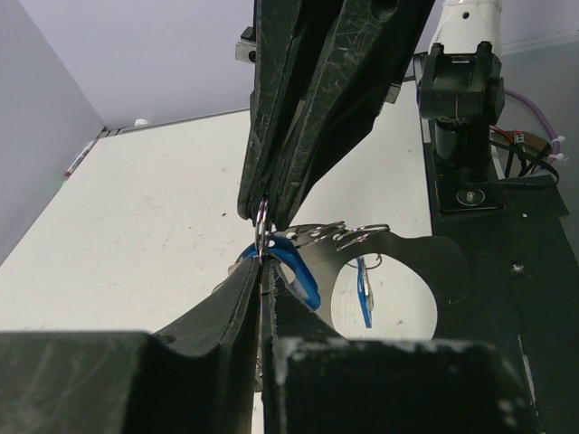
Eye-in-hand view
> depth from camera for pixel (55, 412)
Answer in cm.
2.9 centimetres
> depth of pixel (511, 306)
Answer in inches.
14.7 inches
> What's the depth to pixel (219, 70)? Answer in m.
0.815 metres
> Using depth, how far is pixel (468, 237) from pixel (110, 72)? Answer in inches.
32.0 inches
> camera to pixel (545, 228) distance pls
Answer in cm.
42.1 centimetres
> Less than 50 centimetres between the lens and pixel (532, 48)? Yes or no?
no
